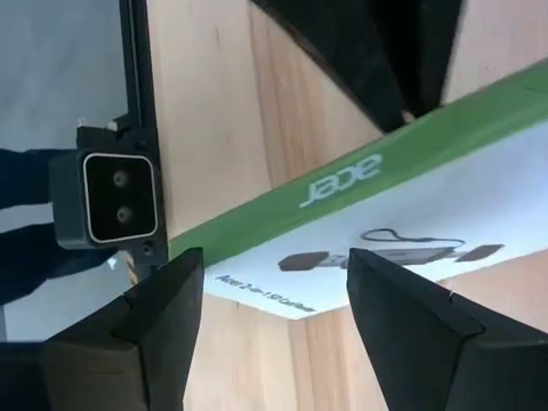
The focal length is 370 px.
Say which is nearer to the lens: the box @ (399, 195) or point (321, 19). Point (321, 19).
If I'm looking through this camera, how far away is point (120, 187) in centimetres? Approximately 17.7 cm.
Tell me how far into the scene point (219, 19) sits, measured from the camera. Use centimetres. Approximately 18.8 cm.
